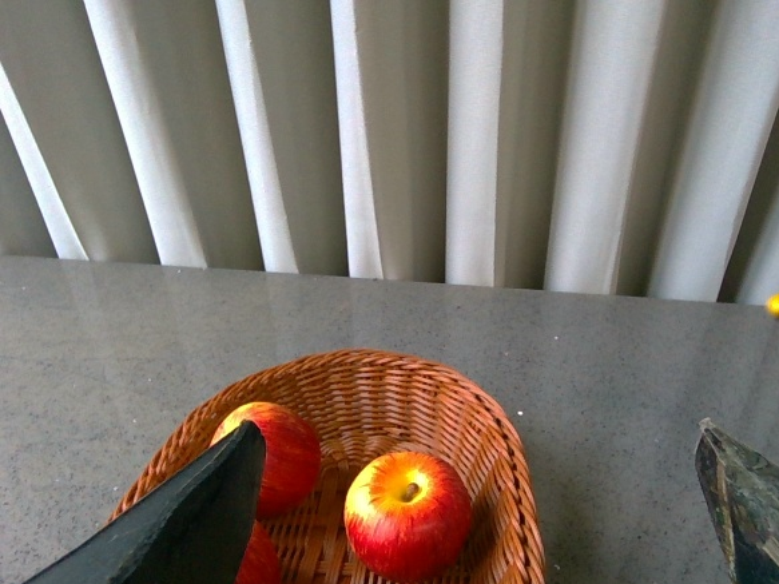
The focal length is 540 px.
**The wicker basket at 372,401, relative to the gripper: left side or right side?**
left

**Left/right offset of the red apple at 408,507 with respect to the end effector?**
left by 1.9cm

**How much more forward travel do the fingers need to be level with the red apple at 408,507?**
12.4cm

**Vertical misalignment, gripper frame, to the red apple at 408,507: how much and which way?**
down by 15.9cm

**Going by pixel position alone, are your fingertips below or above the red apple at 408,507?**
above

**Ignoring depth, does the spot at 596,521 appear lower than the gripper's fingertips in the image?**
yes

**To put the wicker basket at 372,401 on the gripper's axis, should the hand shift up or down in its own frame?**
down

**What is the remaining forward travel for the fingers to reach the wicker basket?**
26.9cm

